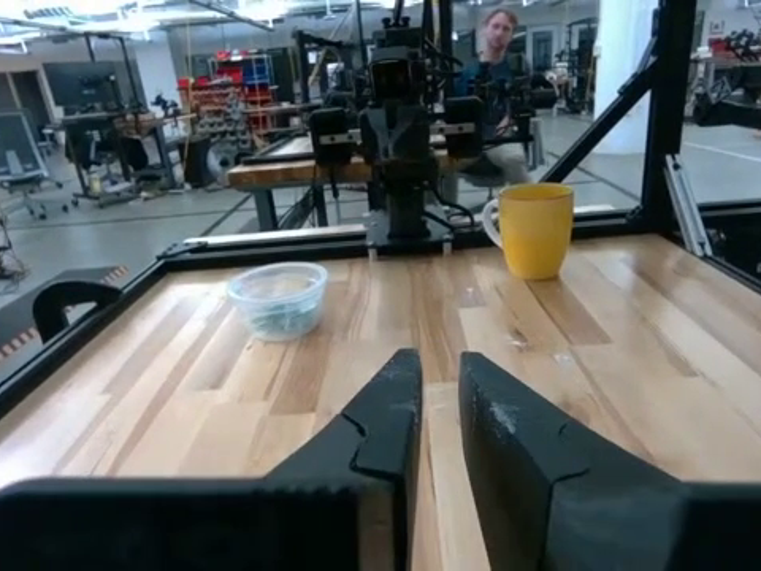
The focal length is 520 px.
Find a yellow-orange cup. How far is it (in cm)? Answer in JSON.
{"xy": [533, 205], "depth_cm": 57.5}
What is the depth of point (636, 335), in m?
0.476
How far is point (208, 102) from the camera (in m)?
4.443
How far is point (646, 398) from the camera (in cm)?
38.9
